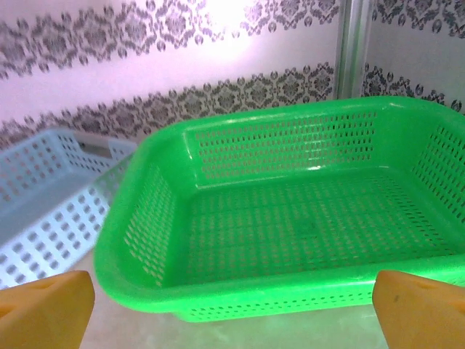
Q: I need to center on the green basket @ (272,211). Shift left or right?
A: To reach the green basket @ (272,211), the hand has to go right.
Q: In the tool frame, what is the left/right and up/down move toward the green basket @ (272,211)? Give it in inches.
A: The sideways and vertical offset from the gripper's axis to the green basket @ (272,211) is 2 inches right and 5 inches down.
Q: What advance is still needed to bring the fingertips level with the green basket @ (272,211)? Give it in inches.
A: In the gripper's forward direction, the gap from the tips to the green basket @ (272,211) measures 9 inches.
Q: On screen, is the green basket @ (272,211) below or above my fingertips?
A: In the frame, the green basket @ (272,211) is above the fingertips.
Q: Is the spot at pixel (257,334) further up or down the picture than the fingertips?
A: In the picture, the spot at pixel (257,334) appears further down.
